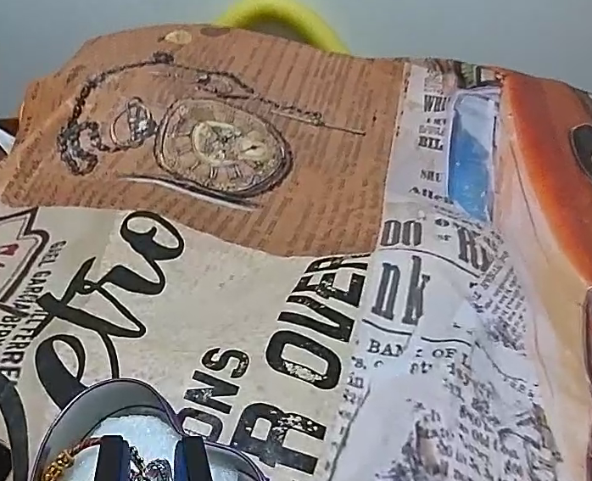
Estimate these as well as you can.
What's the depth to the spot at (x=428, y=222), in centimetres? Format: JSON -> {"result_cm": 40.4}
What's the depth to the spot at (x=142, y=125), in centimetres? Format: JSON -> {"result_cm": 48.0}
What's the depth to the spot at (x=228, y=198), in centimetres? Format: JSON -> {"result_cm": 43.7}
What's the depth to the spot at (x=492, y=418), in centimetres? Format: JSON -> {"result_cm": 25.1}
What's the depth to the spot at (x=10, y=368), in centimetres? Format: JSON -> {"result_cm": 23.9}
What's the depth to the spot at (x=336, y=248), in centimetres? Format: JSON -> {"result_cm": 37.1}
